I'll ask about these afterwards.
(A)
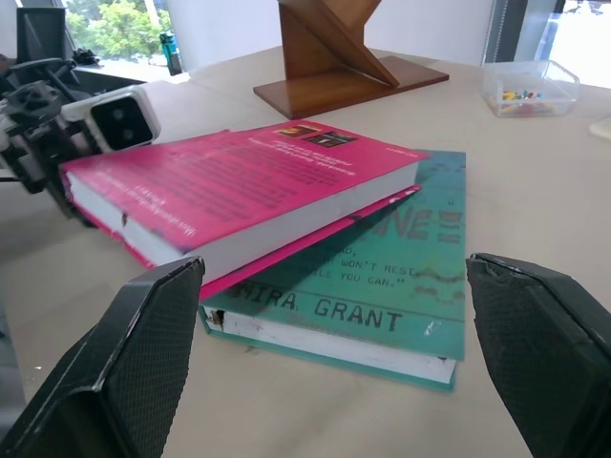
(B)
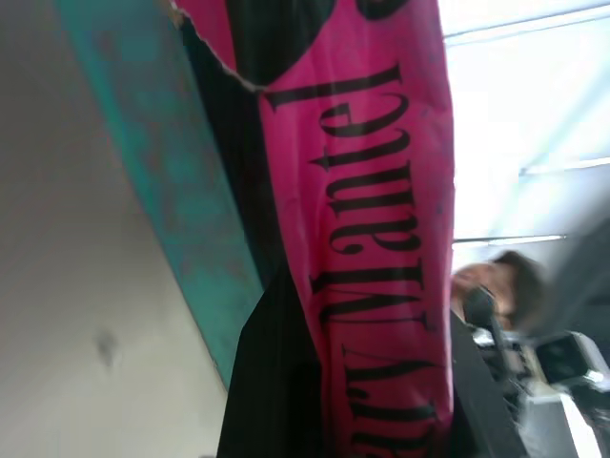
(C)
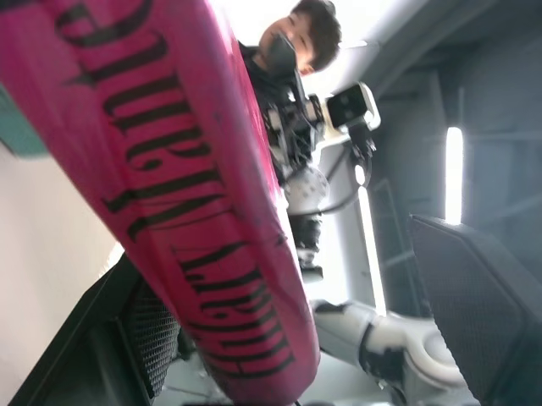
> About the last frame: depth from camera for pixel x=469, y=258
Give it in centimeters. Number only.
6.9
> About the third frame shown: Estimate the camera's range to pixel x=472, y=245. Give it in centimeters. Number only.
7.0
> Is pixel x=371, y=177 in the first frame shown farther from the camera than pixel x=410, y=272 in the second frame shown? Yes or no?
Yes
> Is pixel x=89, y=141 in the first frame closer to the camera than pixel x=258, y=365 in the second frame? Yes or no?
No
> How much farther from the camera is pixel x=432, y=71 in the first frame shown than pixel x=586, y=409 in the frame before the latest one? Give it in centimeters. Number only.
33.3
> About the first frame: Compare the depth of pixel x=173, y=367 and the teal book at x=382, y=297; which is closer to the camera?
pixel x=173, y=367
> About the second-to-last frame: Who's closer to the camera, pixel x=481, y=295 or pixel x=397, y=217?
pixel x=397, y=217
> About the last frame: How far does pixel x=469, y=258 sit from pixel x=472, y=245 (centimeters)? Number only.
0.3
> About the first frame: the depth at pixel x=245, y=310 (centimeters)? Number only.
23.6
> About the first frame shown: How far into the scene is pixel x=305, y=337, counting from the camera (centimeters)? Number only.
22.7
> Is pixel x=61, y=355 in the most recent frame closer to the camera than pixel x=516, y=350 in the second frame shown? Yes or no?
Yes
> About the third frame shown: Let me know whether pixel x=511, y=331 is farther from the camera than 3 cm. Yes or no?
Yes
